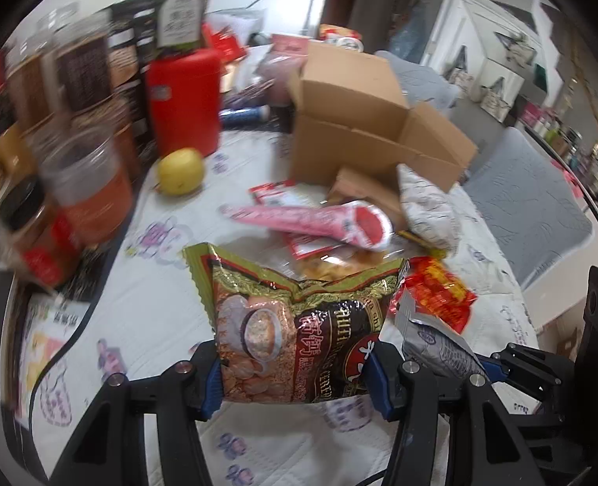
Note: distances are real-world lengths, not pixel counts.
<question>how far between the point at x=168, y=144 and the point at x=99, y=353
Tell me briefly.</question>
<answer>Somewhere around 0.260 meters.</answer>
<question>how far between the point at x=97, y=237 and the point at x=136, y=346
Tell me briefly.</question>
<answer>Somewhere around 0.118 meters.</answer>
<question>how far between the point at x=172, y=76 and the point at x=171, y=320
Tell me briefly.</question>
<answer>Somewhere around 0.254 meters.</answer>
<question>Tell me the distance from the viewpoint to the point at x=168, y=144. Tell me briefly.</question>
<answer>It's roughly 0.266 meters from the lens.</answer>
<question>Give me the range from the camera to the point at x=99, y=353. Tell me briefly.</question>
<answer>I'd say 0.127 meters.</answer>
<question>Say the depth of the point at x=171, y=320. Tell me briefly.</question>
<answer>0.167 meters from the camera.</answer>
<question>Identify whichever of the point at x=136, y=346 and the point at x=97, y=237 lies farther from the camera. Tell me briefly.</question>
<answer>The point at x=97, y=237 is farther.</answer>
